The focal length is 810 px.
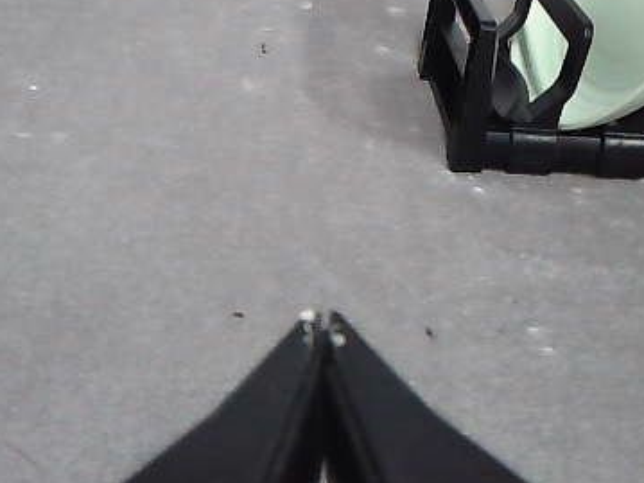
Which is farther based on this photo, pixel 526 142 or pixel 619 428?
pixel 526 142

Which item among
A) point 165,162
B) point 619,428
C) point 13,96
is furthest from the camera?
point 13,96

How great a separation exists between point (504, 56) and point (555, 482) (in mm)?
261

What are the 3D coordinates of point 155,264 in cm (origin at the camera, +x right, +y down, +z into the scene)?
(-6.7, 0.9, 32.7)

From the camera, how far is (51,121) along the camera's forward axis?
16.06 inches

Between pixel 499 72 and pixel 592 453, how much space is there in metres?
0.232

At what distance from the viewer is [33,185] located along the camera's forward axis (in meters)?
0.363

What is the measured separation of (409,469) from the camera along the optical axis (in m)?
0.085

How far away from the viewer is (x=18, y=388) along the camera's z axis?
0.272 metres

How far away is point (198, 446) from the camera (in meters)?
0.090

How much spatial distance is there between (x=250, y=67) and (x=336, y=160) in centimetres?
11.0

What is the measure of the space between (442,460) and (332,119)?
1.189 feet

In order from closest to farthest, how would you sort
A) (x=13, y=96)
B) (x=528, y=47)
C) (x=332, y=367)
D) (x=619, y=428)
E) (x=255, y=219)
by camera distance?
(x=332, y=367), (x=619, y=428), (x=255, y=219), (x=13, y=96), (x=528, y=47)

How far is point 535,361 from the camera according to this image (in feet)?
0.997

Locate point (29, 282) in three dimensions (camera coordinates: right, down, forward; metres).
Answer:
(-0.111, 0.015, 0.312)

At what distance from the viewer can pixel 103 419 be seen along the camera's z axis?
0.870ft

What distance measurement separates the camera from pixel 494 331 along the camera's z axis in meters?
0.316

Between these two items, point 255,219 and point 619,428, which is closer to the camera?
point 619,428

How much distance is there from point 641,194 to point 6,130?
1.033 ft

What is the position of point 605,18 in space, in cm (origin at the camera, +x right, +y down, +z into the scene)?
(15.5, -12.2, 44.0)

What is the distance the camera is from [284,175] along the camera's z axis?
0.389m

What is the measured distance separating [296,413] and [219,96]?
36.8 cm

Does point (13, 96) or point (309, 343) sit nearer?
point (309, 343)
